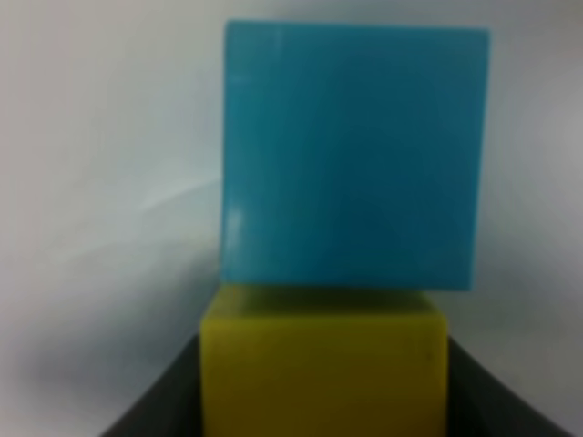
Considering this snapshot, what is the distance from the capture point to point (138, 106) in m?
0.123

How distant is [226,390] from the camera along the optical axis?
93 millimetres

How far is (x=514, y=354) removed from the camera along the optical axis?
101 millimetres

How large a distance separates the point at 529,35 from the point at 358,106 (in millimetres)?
56

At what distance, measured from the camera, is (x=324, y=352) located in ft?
0.303

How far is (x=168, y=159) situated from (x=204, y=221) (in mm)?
16

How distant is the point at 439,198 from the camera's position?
3.67 inches

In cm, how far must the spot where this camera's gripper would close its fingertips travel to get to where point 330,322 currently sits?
3.1

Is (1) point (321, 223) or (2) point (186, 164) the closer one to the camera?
(1) point (321, 223)

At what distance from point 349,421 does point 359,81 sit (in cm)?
5.7

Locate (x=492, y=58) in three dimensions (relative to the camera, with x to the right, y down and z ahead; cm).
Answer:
(4.4, -3.5, 12.3)

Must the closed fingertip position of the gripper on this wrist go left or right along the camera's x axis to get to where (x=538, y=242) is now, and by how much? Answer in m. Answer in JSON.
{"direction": "right", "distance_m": 0.053}

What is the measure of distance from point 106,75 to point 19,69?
0.019m

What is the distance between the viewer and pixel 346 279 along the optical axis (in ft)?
0.302

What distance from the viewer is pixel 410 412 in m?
0.095

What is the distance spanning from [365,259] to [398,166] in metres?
0.016

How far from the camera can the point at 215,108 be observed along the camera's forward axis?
12.3 cm

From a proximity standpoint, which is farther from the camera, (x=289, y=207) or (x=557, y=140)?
(x=557, y=140)

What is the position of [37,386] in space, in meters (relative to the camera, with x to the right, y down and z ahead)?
(-0.059, 0.039, 0.129)

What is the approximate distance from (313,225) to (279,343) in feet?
0.067

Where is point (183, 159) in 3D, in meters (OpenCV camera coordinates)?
(-0.025, -0.013, 0.125)

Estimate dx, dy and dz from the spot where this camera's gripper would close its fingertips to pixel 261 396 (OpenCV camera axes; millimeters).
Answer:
(-8, 0, -26)

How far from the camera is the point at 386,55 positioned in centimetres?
9.0
